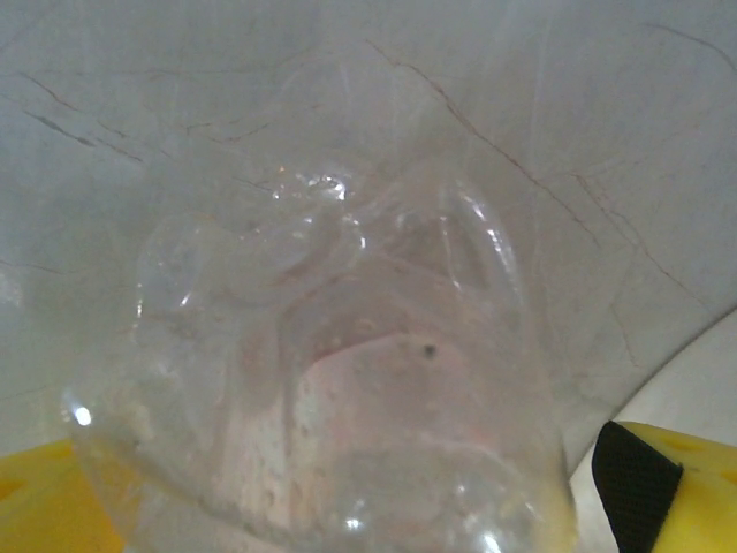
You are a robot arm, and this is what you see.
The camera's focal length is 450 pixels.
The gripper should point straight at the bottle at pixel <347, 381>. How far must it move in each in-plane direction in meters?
I'd say 0.005 m left and 0.006 m up.
